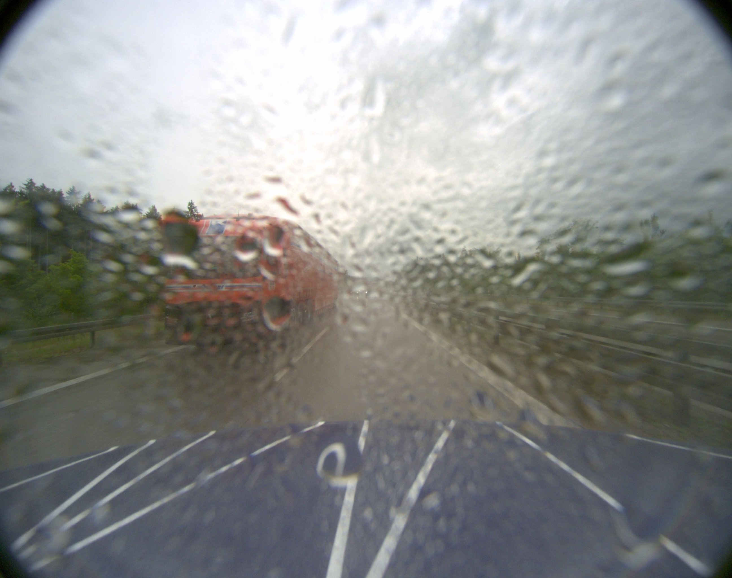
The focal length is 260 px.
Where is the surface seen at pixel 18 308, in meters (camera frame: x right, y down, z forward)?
(-11.83, 0.55, 8.71)

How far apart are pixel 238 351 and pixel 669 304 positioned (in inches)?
800

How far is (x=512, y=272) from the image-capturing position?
3444 cm

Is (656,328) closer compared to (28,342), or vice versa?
(28,342)

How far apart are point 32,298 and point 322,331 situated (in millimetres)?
10715

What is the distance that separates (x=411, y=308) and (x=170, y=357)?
16172mm

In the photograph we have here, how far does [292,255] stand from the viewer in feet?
29.2

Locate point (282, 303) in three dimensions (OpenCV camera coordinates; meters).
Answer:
(-2.59, 0.36, 7.83)

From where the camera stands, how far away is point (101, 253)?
64.2m

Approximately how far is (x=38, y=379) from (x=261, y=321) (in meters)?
4.43

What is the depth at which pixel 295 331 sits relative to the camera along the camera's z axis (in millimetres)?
9266

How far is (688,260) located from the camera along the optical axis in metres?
14.8

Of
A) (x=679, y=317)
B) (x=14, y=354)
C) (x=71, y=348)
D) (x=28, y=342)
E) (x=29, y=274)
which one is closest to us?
(x=28, y=342)

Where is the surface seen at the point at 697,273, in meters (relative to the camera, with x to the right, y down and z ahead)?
(18.83, -1.05, 14.65)

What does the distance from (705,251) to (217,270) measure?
2410 cm

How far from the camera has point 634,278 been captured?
63.7ft

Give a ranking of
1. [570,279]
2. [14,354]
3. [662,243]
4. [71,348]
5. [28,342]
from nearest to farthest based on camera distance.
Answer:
1. [28,342]
2. [14,354]
3. [71,348]
4. [662,243]
5. [570,279]

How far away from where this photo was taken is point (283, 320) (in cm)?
750

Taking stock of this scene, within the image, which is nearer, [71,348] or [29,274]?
[71,348]

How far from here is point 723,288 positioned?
14.2 meters

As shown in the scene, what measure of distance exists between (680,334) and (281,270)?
1387 cm

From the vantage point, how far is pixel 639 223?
1800 centimetres

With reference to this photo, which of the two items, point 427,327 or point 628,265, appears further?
point 628,265
